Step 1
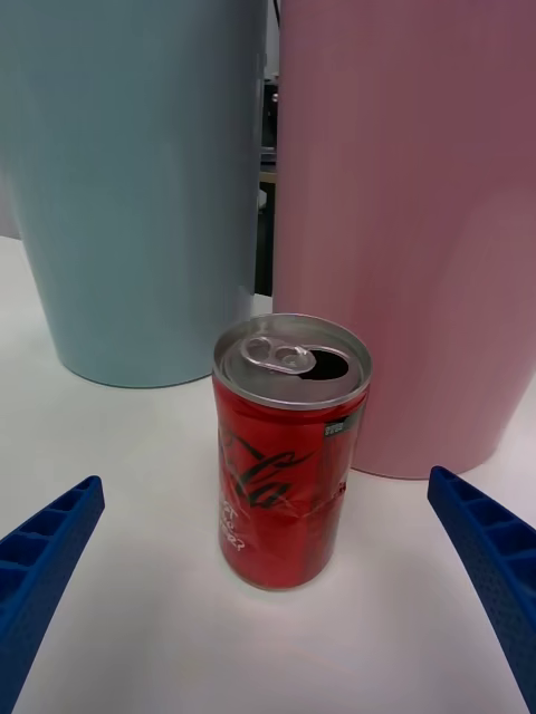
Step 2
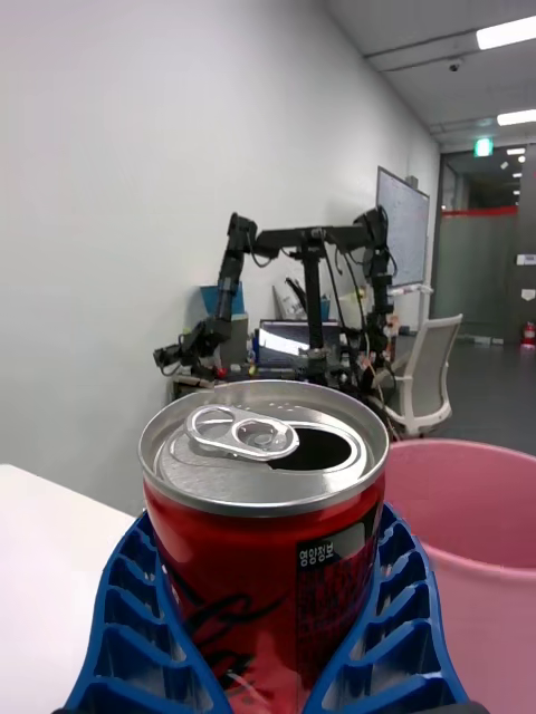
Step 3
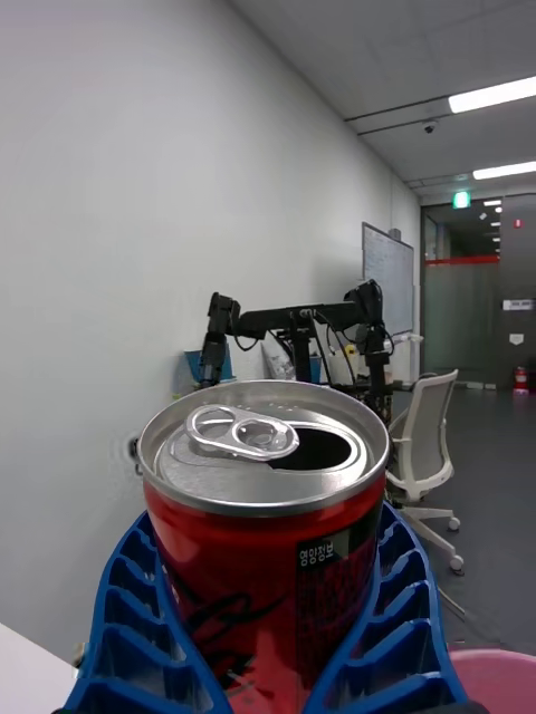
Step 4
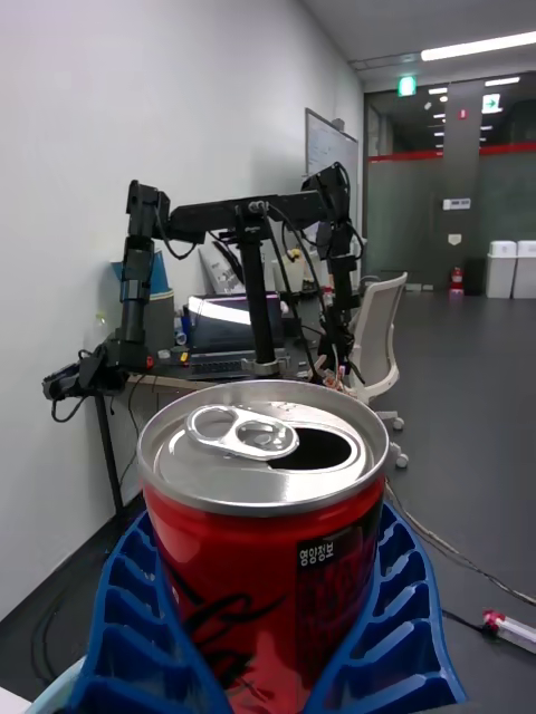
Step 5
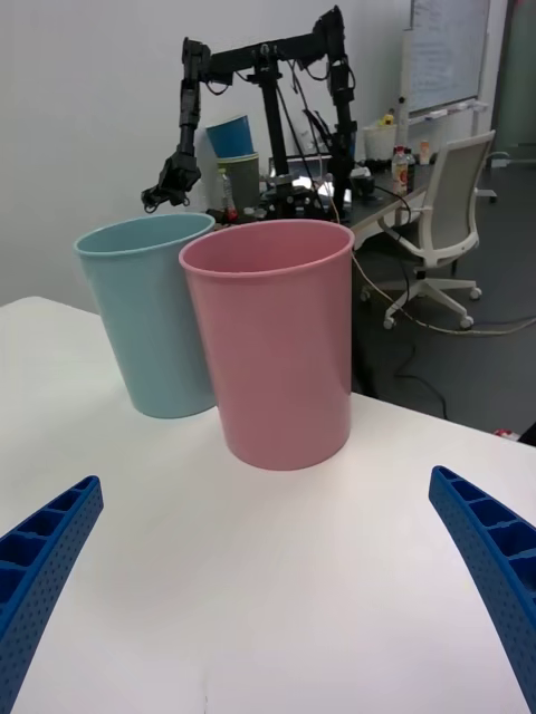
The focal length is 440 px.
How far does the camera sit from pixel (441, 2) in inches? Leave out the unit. 116.6
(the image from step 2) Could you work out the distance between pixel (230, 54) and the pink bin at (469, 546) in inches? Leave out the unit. 91.7
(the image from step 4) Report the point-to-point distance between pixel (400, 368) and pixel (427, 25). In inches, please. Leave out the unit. 134.6
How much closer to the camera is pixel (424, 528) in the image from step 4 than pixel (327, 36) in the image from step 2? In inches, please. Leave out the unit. 41.3
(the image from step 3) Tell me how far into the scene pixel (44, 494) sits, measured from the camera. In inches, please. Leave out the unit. 54.6
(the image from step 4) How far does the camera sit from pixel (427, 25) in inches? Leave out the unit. 164.5
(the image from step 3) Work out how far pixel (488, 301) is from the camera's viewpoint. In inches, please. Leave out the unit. 243.7
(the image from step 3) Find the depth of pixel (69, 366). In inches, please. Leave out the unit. 57.0
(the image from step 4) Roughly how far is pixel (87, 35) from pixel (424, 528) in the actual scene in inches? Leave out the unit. 87.5
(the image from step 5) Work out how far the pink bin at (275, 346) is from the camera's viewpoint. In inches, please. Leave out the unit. 15.0
